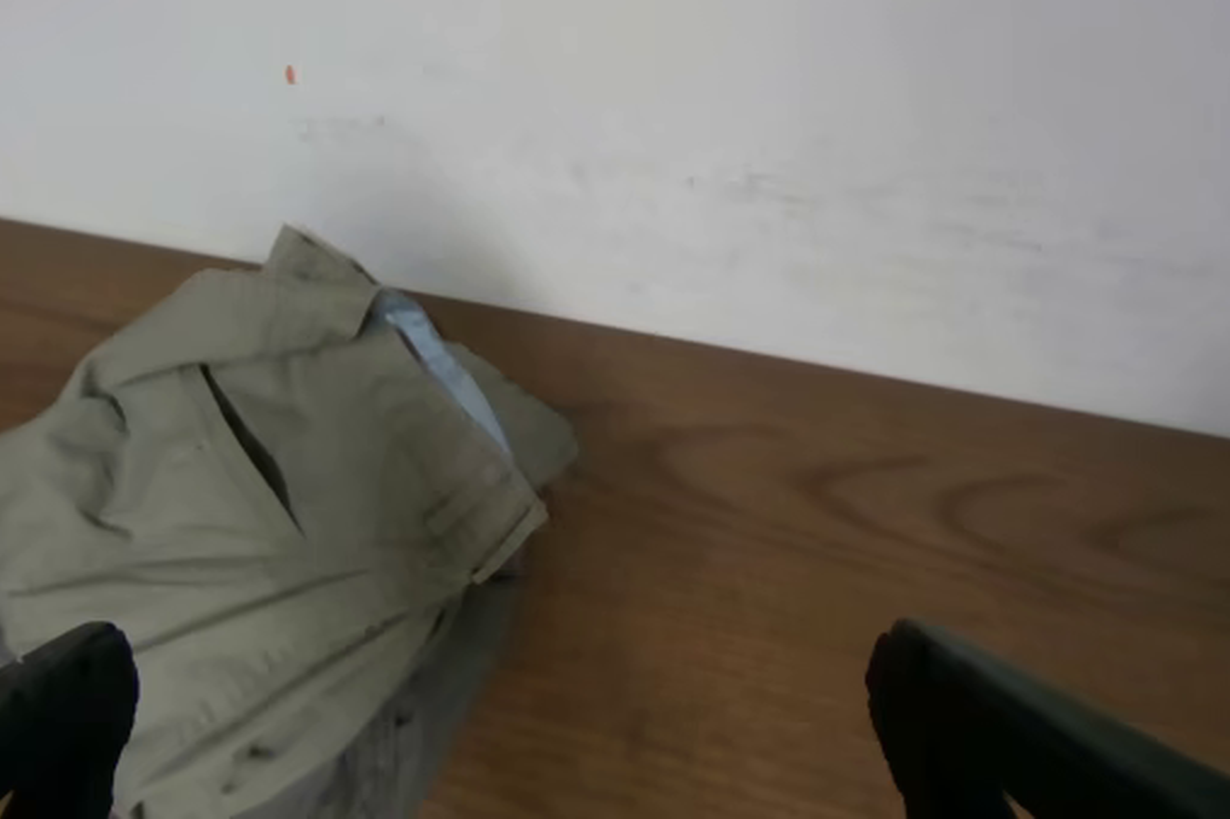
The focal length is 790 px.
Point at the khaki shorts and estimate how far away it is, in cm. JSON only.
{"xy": [262, 506], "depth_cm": 39.0}
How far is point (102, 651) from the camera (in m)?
0.09
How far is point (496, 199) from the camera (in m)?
0.51
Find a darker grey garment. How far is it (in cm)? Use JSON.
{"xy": [462, 672], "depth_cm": 41.2}
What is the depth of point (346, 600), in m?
0.36
